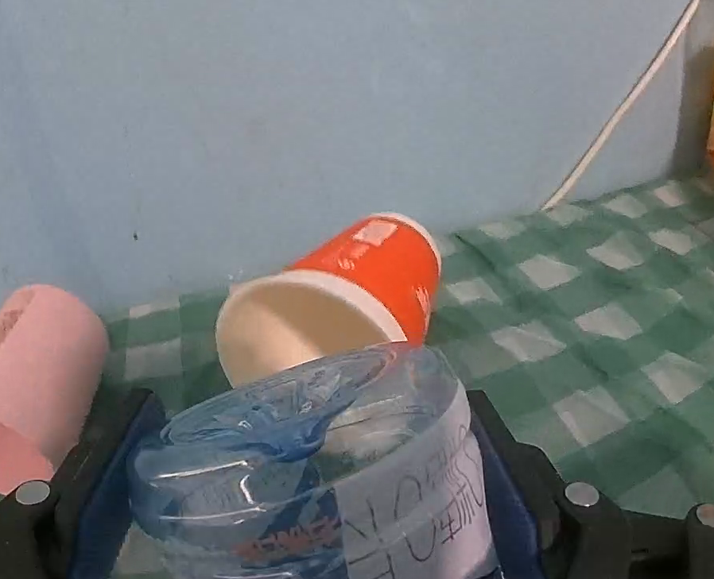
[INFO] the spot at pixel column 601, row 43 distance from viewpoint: 30.3 cm.
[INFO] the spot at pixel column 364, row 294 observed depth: 17.9 cm.
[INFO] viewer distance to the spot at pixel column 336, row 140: 29.2 cm.
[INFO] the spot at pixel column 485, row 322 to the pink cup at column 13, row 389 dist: 24.4 cm.
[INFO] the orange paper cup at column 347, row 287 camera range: 17.8 cm.
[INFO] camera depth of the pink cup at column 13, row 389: 16.5 cm.
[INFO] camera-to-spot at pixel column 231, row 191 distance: 29.0 cm.
